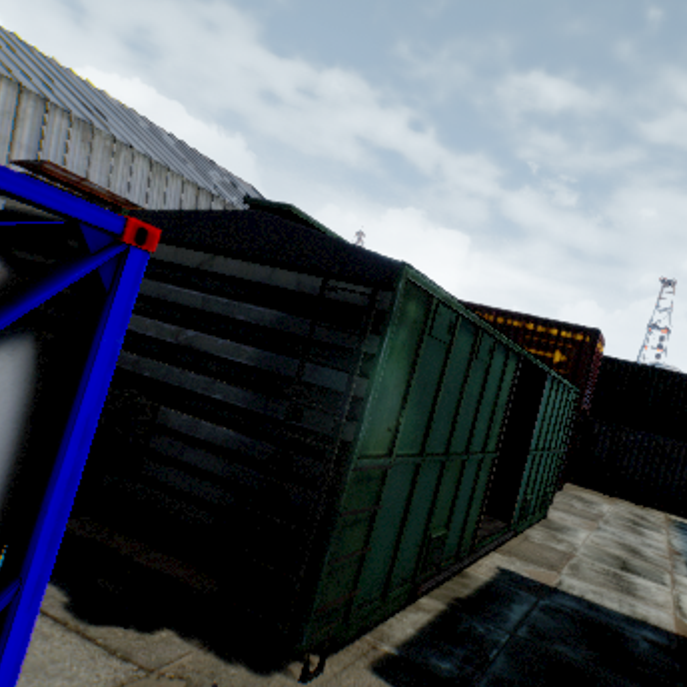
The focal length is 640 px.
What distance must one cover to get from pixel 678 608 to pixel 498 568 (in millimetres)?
3355

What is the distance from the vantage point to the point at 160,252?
6.45 m

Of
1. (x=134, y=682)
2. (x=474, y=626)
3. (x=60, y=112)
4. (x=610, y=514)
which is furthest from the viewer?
(x=60, y=112)

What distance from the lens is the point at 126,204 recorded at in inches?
346

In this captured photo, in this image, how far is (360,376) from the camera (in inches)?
211

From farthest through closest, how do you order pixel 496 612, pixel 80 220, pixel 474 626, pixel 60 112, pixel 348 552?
pixel 60 112 > pixel 496 612 > pixel 474 626 > pixel 348 552 > pixel 80 220

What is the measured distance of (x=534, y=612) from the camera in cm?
858

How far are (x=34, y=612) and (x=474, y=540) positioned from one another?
7.30 m

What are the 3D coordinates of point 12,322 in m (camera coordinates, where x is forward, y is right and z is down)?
(3.16, -1.51, -0.10)

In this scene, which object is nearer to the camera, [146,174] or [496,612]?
[496,612]

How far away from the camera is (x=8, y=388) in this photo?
3.19 m

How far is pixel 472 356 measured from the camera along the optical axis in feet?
24.4

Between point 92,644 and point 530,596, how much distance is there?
631cm

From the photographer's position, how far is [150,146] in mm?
43224

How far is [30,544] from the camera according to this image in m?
3.37

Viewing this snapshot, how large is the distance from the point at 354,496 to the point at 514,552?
7.51m

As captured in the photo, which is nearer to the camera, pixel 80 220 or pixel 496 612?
pixel 80 220

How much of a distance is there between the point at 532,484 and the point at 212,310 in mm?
9548

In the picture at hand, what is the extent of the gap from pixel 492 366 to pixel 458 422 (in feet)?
4.35

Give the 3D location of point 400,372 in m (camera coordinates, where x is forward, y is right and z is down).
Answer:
(5.75, 0.55, 0.26)

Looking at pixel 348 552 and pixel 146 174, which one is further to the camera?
pixel 146 174

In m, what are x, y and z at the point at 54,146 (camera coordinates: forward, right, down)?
(33.93, -14.41, -10.07)

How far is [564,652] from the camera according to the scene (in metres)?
7.38
